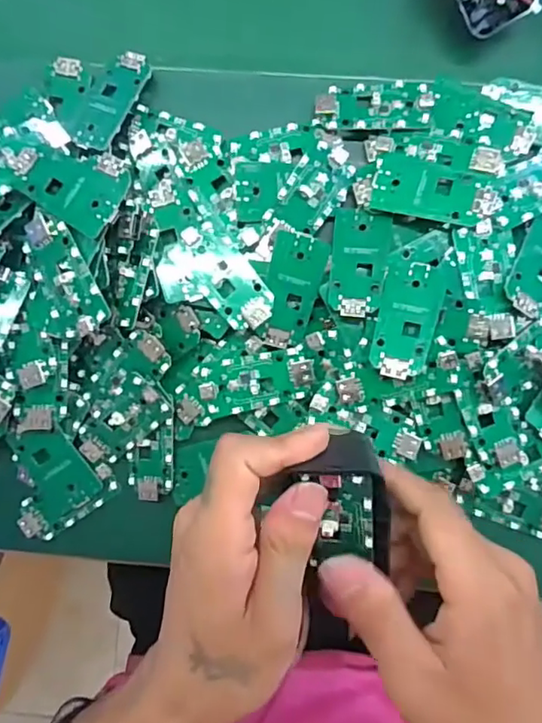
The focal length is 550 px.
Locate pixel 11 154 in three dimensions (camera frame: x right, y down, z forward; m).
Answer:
(-0.140, -0.112, 0.297)

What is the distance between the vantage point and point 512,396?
0.30m

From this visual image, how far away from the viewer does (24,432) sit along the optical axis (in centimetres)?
32.3

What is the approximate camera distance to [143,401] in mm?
313

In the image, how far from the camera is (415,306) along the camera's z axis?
11.58 inches

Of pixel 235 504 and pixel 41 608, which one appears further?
pixel 41 608

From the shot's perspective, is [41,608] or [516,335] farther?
[41,608]

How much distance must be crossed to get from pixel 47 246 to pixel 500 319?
0.802ft

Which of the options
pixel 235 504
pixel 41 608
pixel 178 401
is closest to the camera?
pixel 235 504

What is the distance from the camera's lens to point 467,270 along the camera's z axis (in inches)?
11.71

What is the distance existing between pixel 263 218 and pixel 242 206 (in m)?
0.01

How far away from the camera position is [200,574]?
21.4 centimetres

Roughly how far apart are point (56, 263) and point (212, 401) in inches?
4.41

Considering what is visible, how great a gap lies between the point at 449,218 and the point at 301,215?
8.0cm

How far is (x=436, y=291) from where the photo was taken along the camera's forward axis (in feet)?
0.96

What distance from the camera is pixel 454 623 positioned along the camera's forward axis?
21.7cm

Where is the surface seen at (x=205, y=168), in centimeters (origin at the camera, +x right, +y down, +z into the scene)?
(-3.6, -10.8, 30.8)

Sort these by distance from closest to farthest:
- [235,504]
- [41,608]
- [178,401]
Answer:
[235,504]
[178,401]
[41,608]

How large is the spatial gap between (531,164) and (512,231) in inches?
1.58

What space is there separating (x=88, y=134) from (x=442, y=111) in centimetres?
19.9

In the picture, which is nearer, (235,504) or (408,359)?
(235,504)

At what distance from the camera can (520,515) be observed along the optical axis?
0.32 metres

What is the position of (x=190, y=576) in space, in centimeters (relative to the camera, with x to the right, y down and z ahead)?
(-3.2, 8.5, 21.8)
